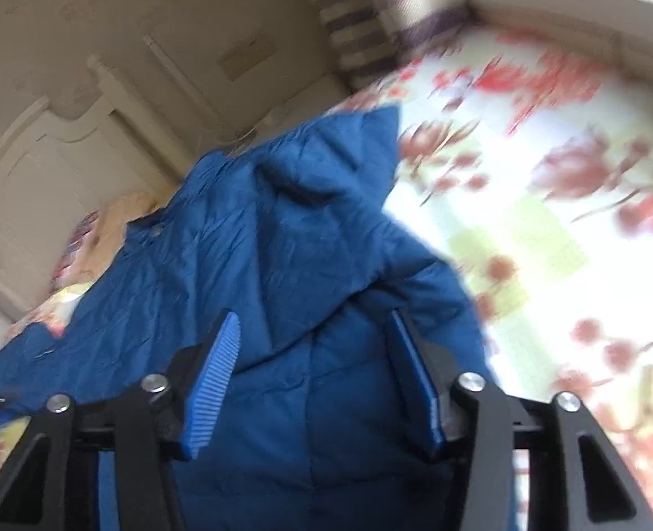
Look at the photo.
camera depth of the surface at x=186, y=440: 65 mm
farther item, the surface at x=331, y=484 vs the surface at x=111, y=143: The surface at x=111, y=143
the surface at x=442, y=447 observed depth: 67 mm
